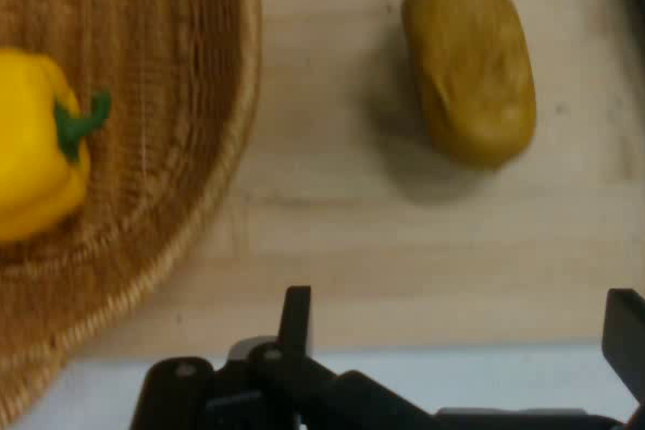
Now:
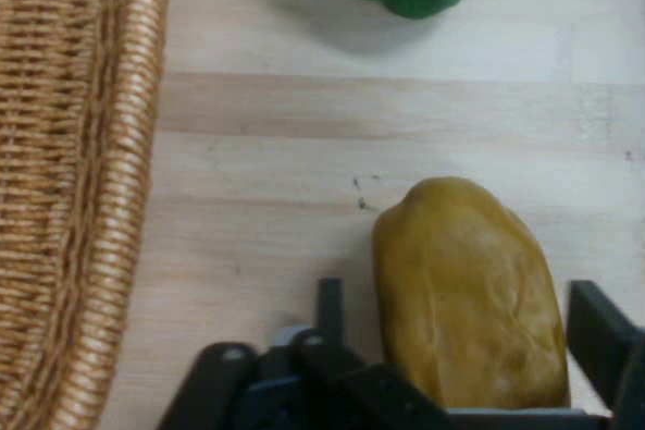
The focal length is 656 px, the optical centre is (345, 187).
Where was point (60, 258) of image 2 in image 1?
[191, 64]
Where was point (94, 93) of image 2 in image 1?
out of view
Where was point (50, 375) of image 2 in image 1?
[197, 138]
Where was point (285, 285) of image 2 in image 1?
[343, 70]
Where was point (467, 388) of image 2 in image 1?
[468, 82]
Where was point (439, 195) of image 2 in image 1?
out of view
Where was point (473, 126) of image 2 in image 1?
out of view
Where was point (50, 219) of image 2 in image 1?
[179, 40]
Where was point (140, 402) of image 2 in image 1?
[257, 152]
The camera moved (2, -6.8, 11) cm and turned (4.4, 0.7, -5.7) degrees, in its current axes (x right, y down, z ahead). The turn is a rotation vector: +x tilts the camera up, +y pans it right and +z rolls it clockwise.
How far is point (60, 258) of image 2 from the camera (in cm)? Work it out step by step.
In image 1: (191, 64)
Lens distortion: small
Corrected for the turn = (191, 64) rotated by (-4.4, -0.7, 5.7) degrees = (195, 100)
Shift in y = 100 - 258 = -158 px
Pixels from centre = 100 - 187 = -87 px
Depth = (focal length · move down - pixels from centre · move ahead) / shift = (656 · (-6.8) - (-87) · 11) / (-158) = (-4460.8 - (-957)) / (-158) = -3503.8 / (-158) = 22.2 cm
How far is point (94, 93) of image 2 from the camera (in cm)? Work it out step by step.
In image 1: out of view, so can't triangulate
Depth by eye ≈ 23.6 cm
